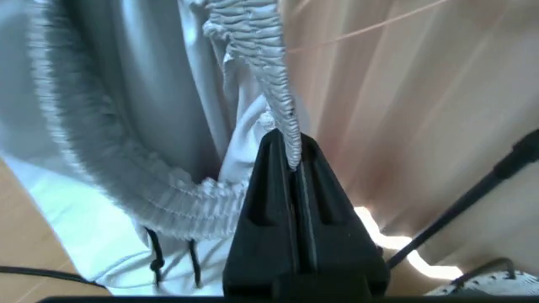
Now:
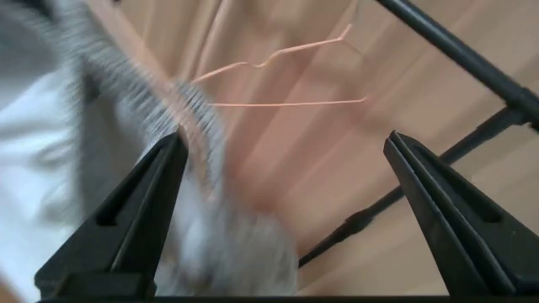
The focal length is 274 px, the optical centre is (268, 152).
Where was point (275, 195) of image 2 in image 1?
[391, 150]
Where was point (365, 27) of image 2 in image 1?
out of view
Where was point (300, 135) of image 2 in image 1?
[407, 70]
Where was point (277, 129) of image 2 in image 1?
[376, 71]
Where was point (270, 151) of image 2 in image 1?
[374, 101]
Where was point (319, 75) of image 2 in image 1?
out of view
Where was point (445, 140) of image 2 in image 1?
out of view
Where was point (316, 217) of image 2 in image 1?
[450, 164]
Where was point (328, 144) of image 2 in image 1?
[448, 67]
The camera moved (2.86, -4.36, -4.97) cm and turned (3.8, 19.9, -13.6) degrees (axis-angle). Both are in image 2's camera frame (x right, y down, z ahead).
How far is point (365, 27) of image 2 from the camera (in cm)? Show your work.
In image 1: out of view, so can't triangulate
Depth by eye: about 52.9 cm
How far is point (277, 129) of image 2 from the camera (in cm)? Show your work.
In image 1: (376, 71)
Lens distortion: small
With the camera's turn undone = (376, 71) rotated by (-3.8, -19.9, 13.6) degrees = (288, 110)
Shift in y = 110 - 129 = -19 px
Pixels from centre = 110 - 152 = -42 px
Depth = (focal length * move down - pixels from centre * move ahead) / shift = (274 * (-4.36) - (-42) * (-4.97)) / (-19) = (-1194.64 - 208.74) / (-19) = -1403.38 / (-19) = 73.9 cm
